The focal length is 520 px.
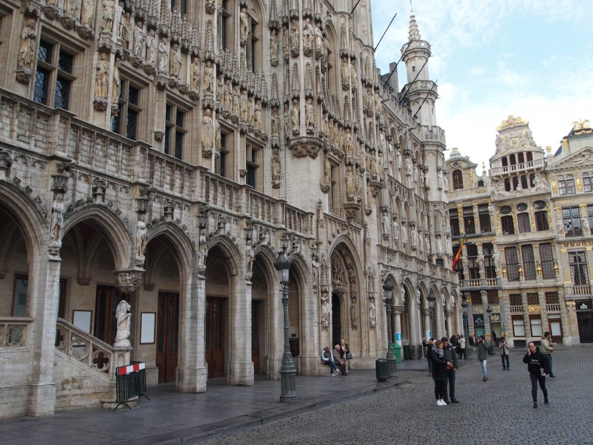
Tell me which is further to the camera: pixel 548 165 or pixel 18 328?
pixel 548 165

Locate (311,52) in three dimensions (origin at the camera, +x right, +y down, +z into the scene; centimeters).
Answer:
(74, -851, 2591)

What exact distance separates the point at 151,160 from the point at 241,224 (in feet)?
15.6

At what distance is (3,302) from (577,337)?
53.4 m

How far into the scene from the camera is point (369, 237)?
29.7 m

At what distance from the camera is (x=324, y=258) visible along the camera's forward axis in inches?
975

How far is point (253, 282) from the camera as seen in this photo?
2384 centimetres

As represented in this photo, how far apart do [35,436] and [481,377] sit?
1869 cm

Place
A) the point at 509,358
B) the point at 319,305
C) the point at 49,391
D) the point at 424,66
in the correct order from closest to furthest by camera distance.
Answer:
the point at 49,391
the point at 319,305
the point at 509,358
the point at 424,66

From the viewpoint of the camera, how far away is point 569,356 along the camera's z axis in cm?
3656

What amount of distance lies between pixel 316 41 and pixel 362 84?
7.77 meters

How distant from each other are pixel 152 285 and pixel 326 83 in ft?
55.6

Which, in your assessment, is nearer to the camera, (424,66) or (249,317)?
(249,317)

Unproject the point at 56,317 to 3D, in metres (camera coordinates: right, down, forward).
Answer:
(-5.60, 2.21, 12.06)

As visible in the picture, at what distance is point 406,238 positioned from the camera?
4011 cm

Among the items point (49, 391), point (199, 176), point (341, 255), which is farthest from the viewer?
point (341, 255)

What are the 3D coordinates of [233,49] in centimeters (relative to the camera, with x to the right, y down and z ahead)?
(-284, -781, 2334)

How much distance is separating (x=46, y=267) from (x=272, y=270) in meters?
10.9

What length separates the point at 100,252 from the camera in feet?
53.6

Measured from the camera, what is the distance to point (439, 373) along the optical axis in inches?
554

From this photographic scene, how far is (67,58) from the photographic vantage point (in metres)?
16.1

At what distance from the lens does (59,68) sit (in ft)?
51.2

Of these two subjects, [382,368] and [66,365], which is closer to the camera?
[66,365]
